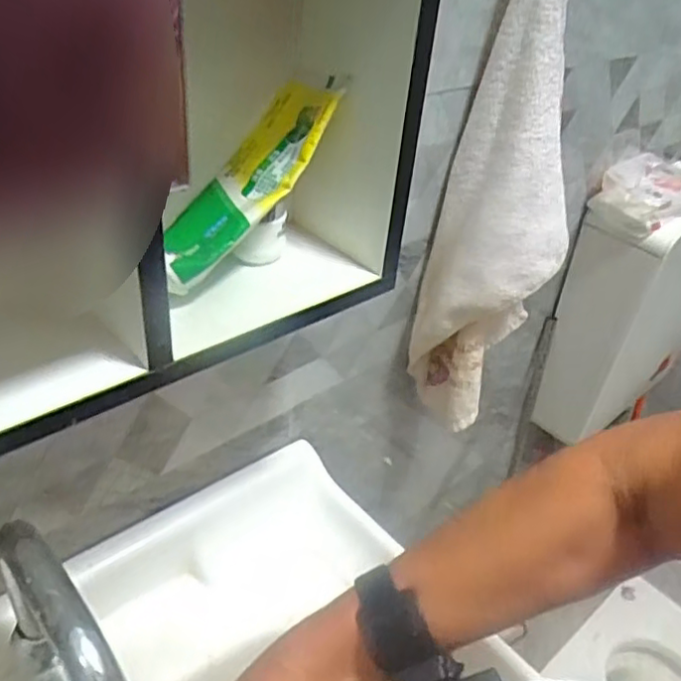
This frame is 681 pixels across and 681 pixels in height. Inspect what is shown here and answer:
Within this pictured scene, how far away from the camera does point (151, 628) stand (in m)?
0.59

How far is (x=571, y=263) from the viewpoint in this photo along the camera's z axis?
90.8 cm

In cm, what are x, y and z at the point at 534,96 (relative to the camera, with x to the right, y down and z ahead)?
(17.1, -21.5, 58.0)

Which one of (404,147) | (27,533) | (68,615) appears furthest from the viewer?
(404,147)

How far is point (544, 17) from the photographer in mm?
541

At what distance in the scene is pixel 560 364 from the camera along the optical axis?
3.457 ft

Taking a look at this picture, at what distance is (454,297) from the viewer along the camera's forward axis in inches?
26.23

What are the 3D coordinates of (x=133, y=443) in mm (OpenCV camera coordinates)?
(-175, 87, 557)

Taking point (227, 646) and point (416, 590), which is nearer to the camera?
point (416, 590)

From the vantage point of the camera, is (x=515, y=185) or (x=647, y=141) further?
(x=647, y=141)

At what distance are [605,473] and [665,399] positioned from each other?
4.184ft

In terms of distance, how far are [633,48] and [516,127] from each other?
1.198ft

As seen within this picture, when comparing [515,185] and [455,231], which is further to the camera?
[455,231]

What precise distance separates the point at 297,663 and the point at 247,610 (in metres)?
0.27

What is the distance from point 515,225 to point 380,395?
0.27 m

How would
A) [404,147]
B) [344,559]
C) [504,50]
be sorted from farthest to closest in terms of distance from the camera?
[344,559], [504,50], [404,147]

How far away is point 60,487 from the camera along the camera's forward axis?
1.715 feet

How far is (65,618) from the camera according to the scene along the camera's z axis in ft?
1.11

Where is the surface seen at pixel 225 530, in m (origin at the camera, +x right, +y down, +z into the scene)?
(-0.111, 0.183, 0.635)

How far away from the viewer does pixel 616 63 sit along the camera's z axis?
810 millimetres

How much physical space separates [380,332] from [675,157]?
0.67 meters

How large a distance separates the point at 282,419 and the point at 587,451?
0.38 m

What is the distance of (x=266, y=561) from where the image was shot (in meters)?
0.64
